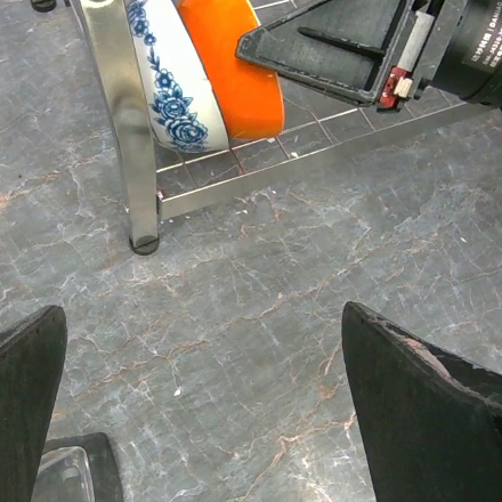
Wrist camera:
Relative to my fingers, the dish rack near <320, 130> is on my right.
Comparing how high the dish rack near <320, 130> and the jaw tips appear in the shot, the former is higher.
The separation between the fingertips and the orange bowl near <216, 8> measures 21.6 cm.
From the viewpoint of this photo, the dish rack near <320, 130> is 43.9 cm away.
